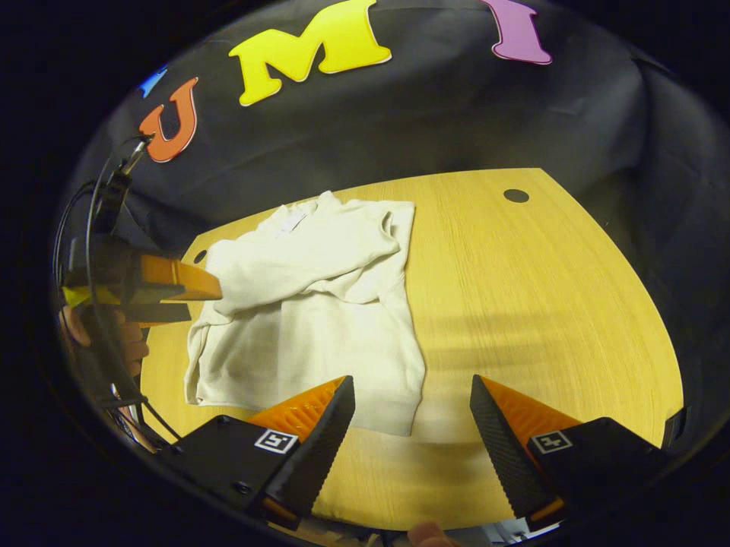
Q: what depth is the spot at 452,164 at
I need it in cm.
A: 54.5
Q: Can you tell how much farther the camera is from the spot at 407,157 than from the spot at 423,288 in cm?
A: 20.1
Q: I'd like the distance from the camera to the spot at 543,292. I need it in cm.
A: 27.0
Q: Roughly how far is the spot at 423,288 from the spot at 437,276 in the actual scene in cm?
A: 3.2
